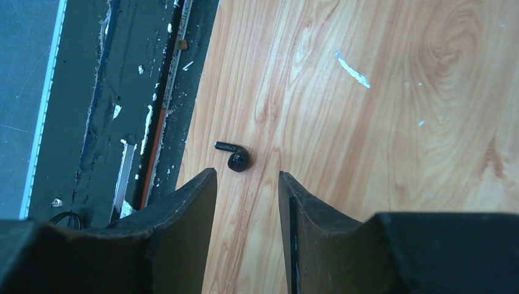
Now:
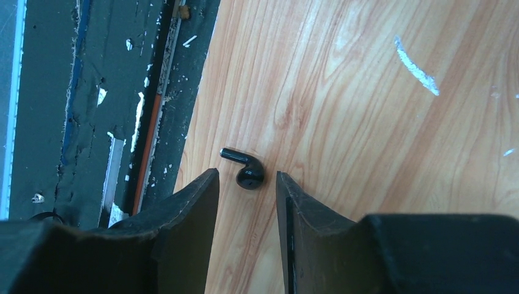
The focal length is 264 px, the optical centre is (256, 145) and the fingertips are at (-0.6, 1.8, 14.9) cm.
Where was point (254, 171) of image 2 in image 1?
[241, 155]
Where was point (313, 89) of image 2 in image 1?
[282, 91]
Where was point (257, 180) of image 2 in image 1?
[244, 161]
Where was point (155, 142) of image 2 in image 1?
[160, 148]
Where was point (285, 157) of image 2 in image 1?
[265, 144]
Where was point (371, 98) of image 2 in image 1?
[324, 93]
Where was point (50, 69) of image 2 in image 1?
[75, 93]
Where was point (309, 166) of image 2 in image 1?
[284, 149]
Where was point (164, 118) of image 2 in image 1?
[168, 127]
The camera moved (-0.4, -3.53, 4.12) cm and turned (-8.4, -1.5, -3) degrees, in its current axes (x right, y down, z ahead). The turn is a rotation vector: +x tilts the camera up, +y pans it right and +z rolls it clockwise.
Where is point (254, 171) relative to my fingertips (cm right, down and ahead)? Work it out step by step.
Same point in image 1: (241, 155)
Lens distortion: small
With the camera's turn undone = (241, 155) rotated by (8.4, 1.5, 3) degrees = (248, 116)
Parallax in y = 116 - 171 = -55 px
Pixels from centre = 116 - 145 = -29 px
Depth = (focal length * move down - pixels from centre * move ahead) / parallax = (264 * (-3.53) - (-29) * 4.12) / (-55) = (-931.92 - (-119.48)) / (-55) = -812.44 / (-55) = 14.8 cm
Right of the camera = (x - centre x) * depth / focal length = (254 - 256) * 14.8 / 264 = -0.1 cm
Down from the camera = (y - centre y) * depth / focal length = (171 - 145) * 14.8 / 264 = 1.5 cm
From the fingertips = (right, down, depth) - fingertips = (-0.1, 1.5, 14.8) - (-0.6, 1.8, 14.9) = (0.5, -0.3, -0.1) cm
Between the fingers? yes
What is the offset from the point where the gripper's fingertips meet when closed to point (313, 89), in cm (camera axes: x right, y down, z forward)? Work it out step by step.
Same point in image 1: (282, 91)
Lens distortion: small
With the camera's turn undone = (282, 91) rotated by (8.4, 1.5, 3) degrees = (294, 51)
Parallax in y = 51 - 89 = -38 px
Pixels from centre = 51 - 145 = -94 px
Depth = (focal length * move down - pixels from centre * move ahead) / parallax = (264 * (-3.53) - (-94) * 4.12) / (-38) = (-931.92 - (-387.28)) / (-38) = -544.64 / (-38) = 14.3 cm
Right of the camera = (x - centre x) * depth / focal length = (313 - 256) * 14.3 / 264 = 3.1 cm
Down from the camera = (y - centre y) * depth / focal length = (89 - 145) * 14.3 / 264 = -3.0 cm
From the fingertips = (right, down, depth) - fingertips = (3.1, -3.0, 14.3) - (-0.6, 1.8, 14.9) = (3.7, -4.8, -0.6) cm
Between the fingers? no
